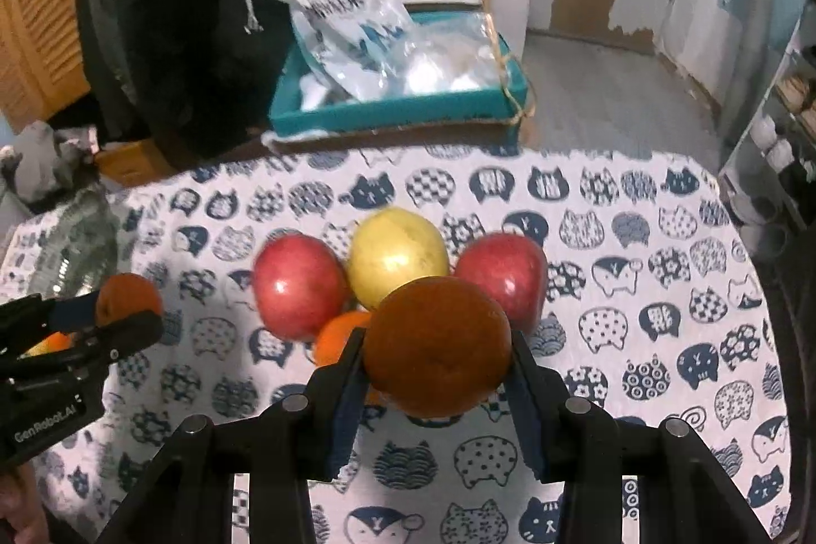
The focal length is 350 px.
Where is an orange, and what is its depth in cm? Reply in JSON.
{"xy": [437, 344], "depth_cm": 9.3}
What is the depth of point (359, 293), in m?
0.221
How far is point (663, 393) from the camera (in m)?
0.203
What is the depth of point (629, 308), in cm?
24.6
